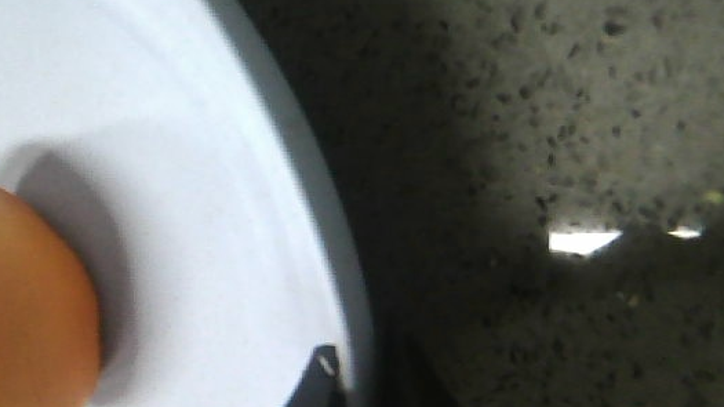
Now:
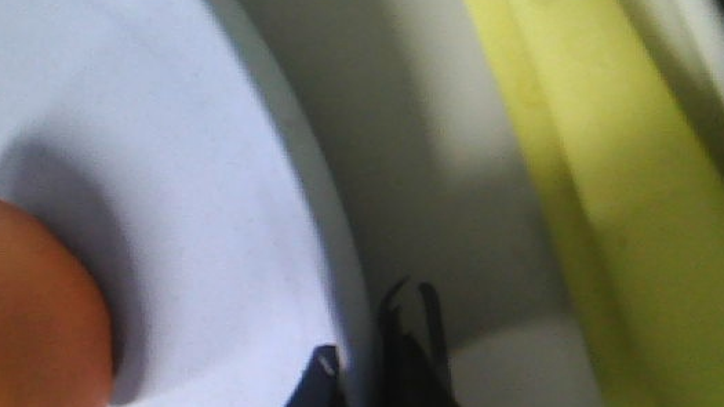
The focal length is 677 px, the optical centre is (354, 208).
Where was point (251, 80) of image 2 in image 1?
moved
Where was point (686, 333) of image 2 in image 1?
out of view
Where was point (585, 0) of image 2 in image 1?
out of view
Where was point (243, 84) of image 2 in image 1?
moved
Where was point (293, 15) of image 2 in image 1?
out of view
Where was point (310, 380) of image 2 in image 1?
on the gripper
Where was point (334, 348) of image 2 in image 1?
on the gripper
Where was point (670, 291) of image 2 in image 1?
out of view
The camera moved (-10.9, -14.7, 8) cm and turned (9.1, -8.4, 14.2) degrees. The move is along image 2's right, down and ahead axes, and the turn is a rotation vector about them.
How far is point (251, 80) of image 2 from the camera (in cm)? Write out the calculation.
Same point in image 1: it moved, so can't triangulate
Depth ~ 10.6 cm
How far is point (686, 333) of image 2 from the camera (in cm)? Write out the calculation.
Same point in image 1: out of view, so can't triangulate
Depth ~ 8.6 cm
